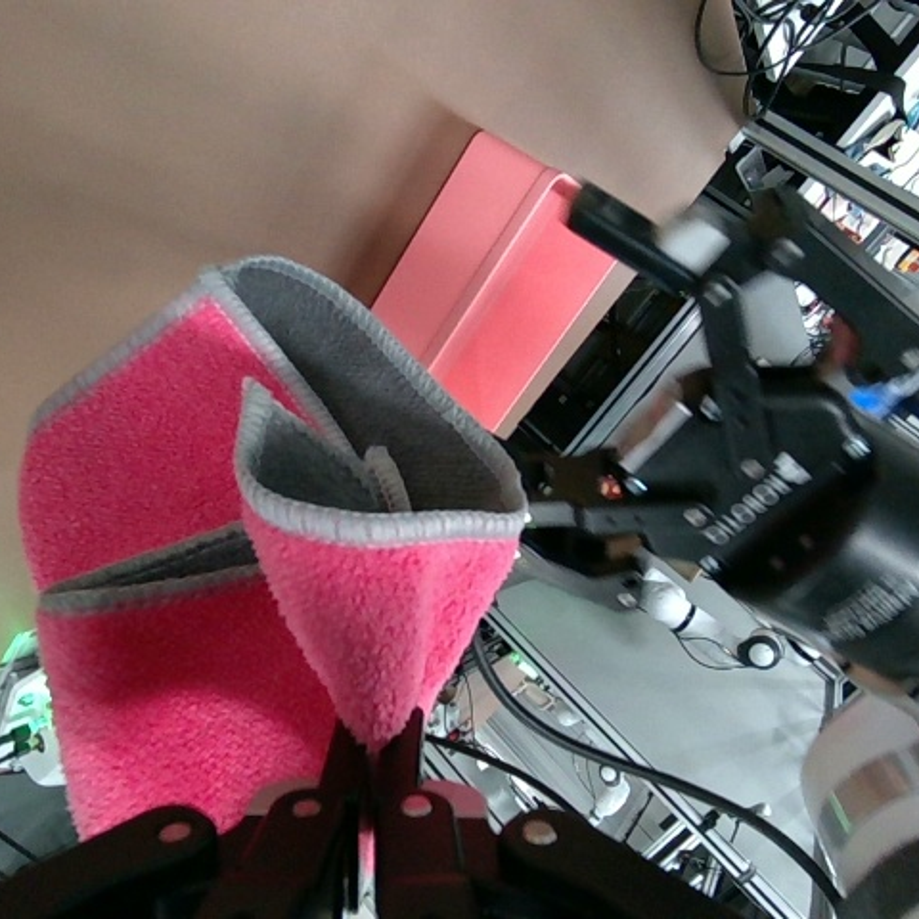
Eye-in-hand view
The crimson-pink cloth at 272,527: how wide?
Approx. 11.3cm
